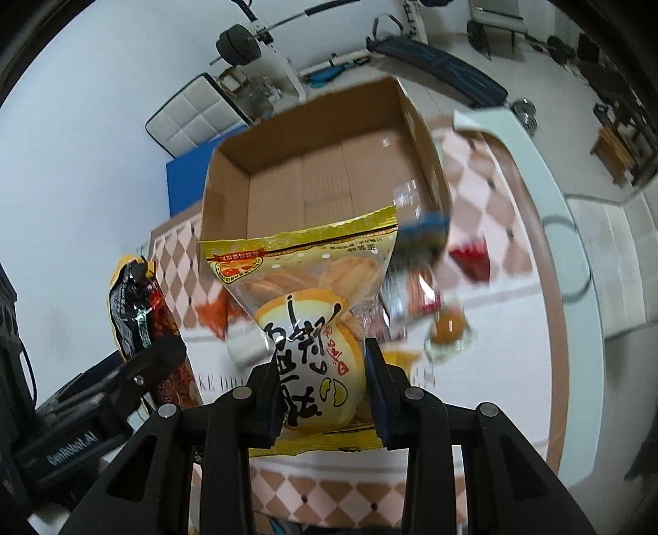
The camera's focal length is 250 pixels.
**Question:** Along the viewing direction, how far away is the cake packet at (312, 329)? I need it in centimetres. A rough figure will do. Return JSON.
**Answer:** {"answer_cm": 9}

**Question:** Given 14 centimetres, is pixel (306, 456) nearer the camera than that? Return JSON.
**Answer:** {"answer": false}

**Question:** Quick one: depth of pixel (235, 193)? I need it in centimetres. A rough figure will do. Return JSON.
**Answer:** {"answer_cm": 42}

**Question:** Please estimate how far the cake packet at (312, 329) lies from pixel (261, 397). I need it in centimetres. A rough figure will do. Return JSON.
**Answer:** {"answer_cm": 3}

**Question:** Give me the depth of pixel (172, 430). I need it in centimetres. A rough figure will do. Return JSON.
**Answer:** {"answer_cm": 5}

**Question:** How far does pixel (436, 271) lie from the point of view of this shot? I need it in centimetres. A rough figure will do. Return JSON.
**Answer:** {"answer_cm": 32}

